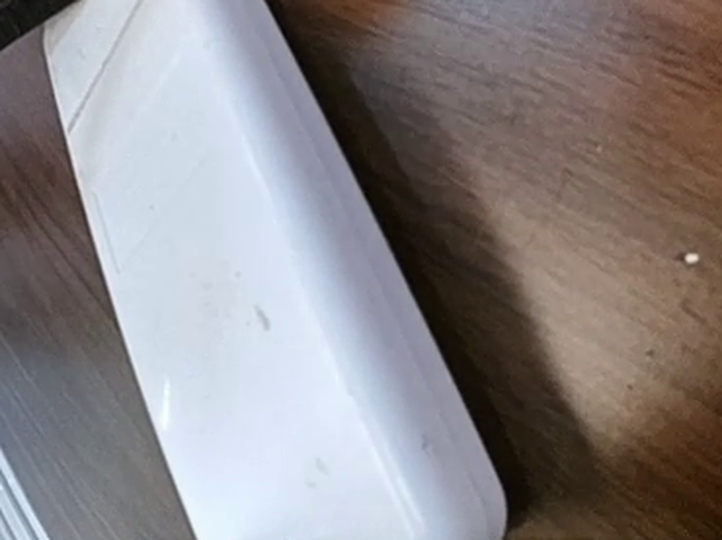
* **the remote @ (246,275) depth (from camera) (mm):** 87
* **range to the surface at (520,472) (mm):** 84
* **3D dist the remote @ (246,275) to the surface at (178,256) (mm):** 17
* **depth of the surface at (141,437) (mm):** 153
* **d(the surface at (406,308), the surface at (592,375)) (mm):** 24
